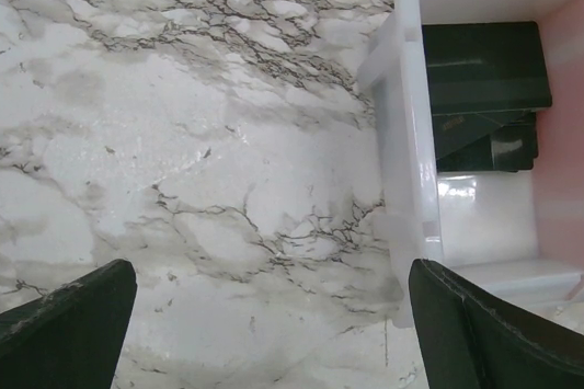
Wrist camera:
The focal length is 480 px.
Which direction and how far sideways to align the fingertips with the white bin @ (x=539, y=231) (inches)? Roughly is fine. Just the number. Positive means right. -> 6
